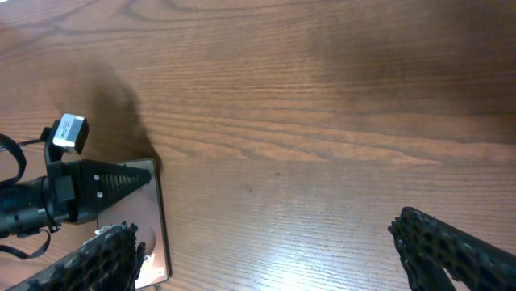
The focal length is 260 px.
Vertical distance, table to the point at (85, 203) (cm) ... 9
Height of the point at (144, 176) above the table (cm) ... 3
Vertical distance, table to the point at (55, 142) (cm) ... 10
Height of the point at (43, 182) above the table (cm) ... 11
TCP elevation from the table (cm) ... 21
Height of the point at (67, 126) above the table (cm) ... 9
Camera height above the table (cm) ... 30
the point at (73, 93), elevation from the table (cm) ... 0
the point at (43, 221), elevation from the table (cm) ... 11
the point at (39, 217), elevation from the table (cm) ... 11
